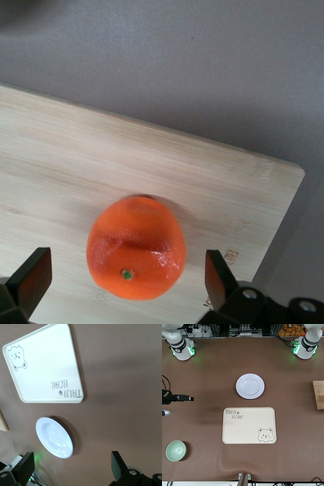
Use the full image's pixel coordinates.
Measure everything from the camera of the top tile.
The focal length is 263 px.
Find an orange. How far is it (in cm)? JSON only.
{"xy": [136, 248], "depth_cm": 17.5}
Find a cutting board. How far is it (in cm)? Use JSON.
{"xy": [95, 189], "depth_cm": 22.2}
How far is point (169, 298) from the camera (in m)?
0.25
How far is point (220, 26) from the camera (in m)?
0.19
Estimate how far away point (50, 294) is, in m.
0.27
